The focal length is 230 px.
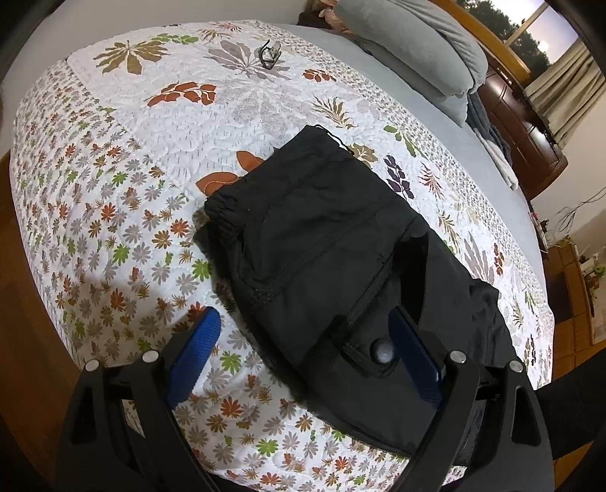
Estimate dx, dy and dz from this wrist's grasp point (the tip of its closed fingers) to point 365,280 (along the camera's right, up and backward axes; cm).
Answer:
(4.1, 1.3, -2.2)

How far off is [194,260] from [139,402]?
10.9cm

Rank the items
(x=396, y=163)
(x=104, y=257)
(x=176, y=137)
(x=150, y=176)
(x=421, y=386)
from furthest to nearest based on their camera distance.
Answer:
(x=396, y=163) → (x=176, y=137) → (x=150, y=176) → (x=104, y=257) → (x=421, y=386)

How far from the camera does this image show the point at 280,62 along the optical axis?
0.35m

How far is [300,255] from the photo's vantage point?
0.456 ft

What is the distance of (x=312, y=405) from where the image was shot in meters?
0.13

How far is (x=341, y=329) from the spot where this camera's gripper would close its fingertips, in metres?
0.03

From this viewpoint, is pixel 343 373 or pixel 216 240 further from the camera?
pixel 216 240

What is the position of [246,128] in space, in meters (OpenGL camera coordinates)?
(-0.060, 0.124, -0.214)

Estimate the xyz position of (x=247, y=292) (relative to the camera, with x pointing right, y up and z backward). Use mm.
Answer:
(-30, -23, -120)

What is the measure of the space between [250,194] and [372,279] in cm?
9.9

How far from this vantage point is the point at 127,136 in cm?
14.6

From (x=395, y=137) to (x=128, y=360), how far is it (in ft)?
1.68

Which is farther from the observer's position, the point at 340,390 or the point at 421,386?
the point at 340,390

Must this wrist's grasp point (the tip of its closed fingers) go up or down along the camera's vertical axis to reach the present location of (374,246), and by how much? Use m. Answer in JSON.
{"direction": "up", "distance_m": 0.036}

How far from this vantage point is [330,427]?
133 mm

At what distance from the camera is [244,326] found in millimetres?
141

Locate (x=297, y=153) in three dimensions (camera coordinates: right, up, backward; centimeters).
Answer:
(-0.5, 7.7, -17.7)

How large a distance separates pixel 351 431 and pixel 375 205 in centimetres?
17.5

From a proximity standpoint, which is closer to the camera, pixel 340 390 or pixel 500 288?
pixel 340 390

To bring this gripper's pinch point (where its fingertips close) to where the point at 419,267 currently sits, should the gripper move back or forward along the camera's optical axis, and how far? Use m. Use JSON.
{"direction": "forward", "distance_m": 0.030}

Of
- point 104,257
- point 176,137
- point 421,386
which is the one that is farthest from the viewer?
point 176,137

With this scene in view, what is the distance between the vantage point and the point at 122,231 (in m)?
0.12

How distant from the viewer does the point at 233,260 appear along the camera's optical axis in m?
0.12

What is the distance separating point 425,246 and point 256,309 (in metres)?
0.13

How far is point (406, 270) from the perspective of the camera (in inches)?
6.55

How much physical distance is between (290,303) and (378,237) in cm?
8.6
